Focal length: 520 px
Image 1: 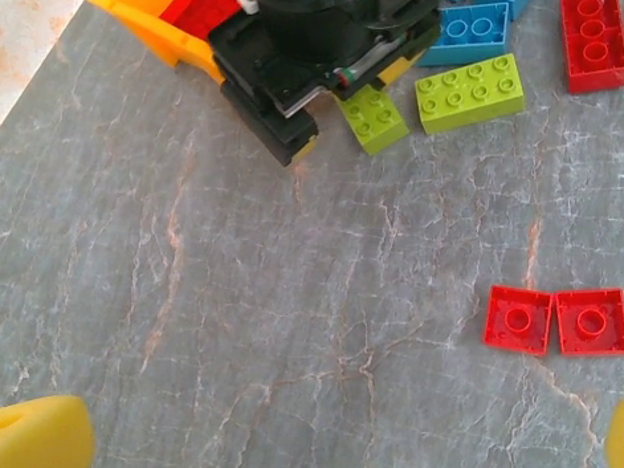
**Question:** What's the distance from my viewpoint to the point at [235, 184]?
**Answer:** 397 millimeters

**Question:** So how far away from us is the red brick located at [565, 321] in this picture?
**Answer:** 263 millimeters

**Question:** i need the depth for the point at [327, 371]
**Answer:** 324 millimeters

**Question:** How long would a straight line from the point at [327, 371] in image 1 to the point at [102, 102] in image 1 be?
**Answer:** 334 millimeters

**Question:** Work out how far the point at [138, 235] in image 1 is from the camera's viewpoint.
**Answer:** 421 millimeters

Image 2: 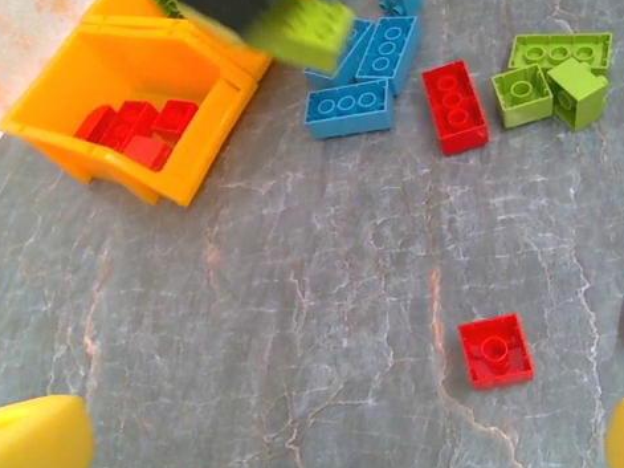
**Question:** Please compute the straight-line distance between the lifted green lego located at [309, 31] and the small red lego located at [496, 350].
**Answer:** 194 millimeters

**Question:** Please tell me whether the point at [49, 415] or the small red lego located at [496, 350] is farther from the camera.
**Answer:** the small red lego located at [496, 350]

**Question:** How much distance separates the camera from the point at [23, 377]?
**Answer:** 408 millimeters

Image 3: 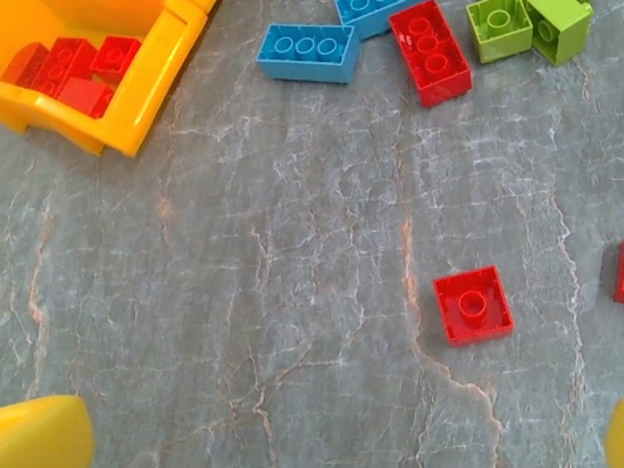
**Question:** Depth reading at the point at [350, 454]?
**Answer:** 266 millimeters

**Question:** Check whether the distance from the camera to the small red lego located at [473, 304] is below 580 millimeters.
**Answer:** yes

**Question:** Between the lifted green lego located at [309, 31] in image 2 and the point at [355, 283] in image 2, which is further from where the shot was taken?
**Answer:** the point at [355, 283] in image 2

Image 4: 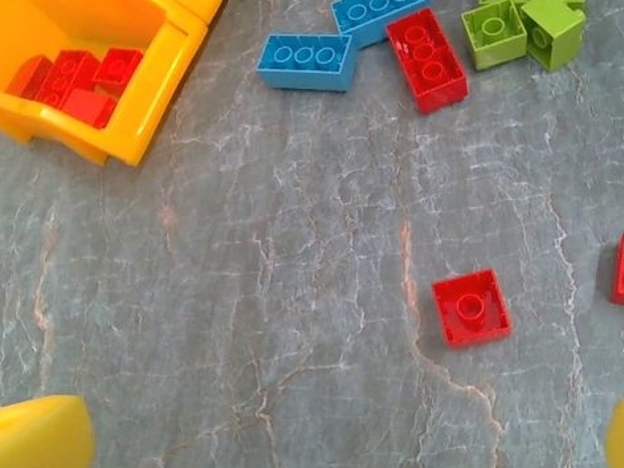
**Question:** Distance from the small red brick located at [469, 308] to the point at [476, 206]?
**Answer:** 66 millimeters

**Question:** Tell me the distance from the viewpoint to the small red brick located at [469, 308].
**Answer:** 260 millimeters

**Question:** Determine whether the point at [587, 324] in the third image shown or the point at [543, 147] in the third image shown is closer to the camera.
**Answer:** the point at [587, 324] in the third image shown

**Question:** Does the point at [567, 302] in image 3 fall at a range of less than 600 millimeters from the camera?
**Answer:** yes

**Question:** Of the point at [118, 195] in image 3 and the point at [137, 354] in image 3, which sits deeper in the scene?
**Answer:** the point at [118, 195] in image 3

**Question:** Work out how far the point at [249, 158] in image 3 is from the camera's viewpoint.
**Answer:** 355 millimeters

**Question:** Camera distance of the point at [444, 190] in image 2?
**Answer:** 347 millimeters

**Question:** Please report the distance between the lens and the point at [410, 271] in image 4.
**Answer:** 295 millimeters

